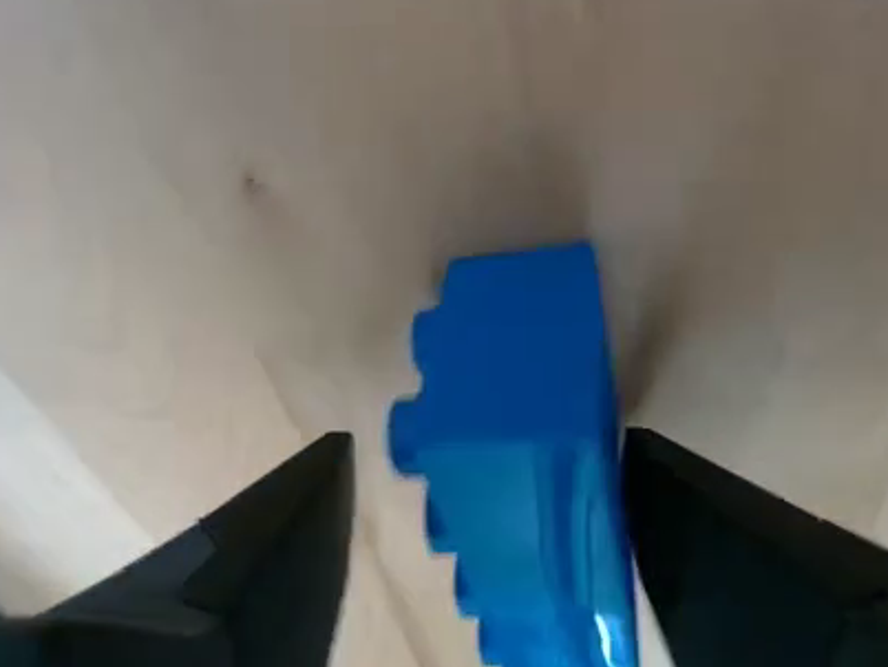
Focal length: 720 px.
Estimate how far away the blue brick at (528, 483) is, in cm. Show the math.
True span ≈ 2.2 cm
Edge pixels: (425, 494), (618, 475)
Span in the image = √((618 - 425)² + (494 - 475)²) = 194 px
Distance from the camera = focal length · true span / span in the image = 720 · 2.2 / 194 = 8.2 cm
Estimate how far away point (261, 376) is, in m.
0.115
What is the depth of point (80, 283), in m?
0.108
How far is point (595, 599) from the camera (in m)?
0.087
